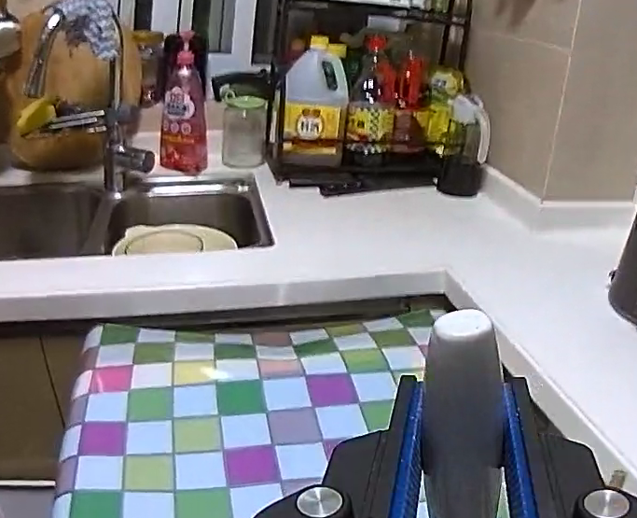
Which one is less deep in the scene, the surface at <67, 30> or the surface at <363, 161>?

The surface at <67, 30>

The surface at <67, 30> and the surface at <572, 25>: distance in cm? Roughly is fine.

85 cm

Tell me how far it is between the surface at <349, 185> and the surface at <592, 194>. (in cm) Roughly is fine.

46 cm

Checking: how far is the surface at <88, 457> from my camera right now in cm? Roughly is fine.

52 cm

Which has the larger depth value, the surface at <56, 283> or the surface at <349, 185>?

The surface at <349, 185>

what depth is the surface at <572, 25> at
(in cm) Roughly is fine.

82 cm

